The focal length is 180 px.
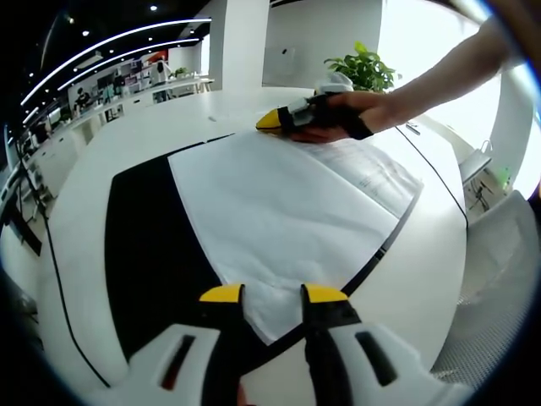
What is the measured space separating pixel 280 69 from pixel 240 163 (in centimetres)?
338.6

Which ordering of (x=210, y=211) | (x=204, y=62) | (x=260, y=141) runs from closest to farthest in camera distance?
(x=210, y=211)
(x=260, y=141)
(x=204, y=62)

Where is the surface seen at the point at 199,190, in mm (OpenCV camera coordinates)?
(-86, -14, 197)

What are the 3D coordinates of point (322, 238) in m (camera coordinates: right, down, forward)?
(0.045, 0.033, 0.156)

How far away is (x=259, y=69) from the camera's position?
2341mm

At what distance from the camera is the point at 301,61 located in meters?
2.277

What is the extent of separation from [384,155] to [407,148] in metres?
0.224

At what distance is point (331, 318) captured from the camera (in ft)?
0.231

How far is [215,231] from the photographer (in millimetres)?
158

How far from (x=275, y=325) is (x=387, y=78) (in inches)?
39.61

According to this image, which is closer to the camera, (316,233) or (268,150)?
(316,233)

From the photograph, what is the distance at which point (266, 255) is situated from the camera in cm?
14.3

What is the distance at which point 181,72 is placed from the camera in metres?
3.467

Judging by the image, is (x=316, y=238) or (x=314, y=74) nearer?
(x=316, y=238)

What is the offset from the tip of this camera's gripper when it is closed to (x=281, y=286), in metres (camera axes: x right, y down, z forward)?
(0.003, 0.004, 0.008)

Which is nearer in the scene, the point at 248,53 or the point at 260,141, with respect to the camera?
the point at 260,141

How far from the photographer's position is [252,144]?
0.921ft

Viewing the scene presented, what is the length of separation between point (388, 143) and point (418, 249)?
368mm

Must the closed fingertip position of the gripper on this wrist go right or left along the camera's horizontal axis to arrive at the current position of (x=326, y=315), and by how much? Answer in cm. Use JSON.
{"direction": "right", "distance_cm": 2.4}

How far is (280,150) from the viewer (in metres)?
0.267

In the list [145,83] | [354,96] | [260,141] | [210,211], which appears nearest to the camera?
[210,211]

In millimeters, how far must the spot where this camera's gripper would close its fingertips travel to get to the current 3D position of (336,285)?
48

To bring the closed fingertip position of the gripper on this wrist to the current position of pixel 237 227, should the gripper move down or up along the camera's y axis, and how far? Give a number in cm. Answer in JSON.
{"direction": "up", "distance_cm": 3.5}

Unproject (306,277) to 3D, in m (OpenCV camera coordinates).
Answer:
(0.026, 0.058, 0.130)

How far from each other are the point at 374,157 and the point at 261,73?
2.996 meters

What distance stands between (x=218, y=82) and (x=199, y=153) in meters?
2.742

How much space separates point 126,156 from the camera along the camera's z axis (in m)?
0.262
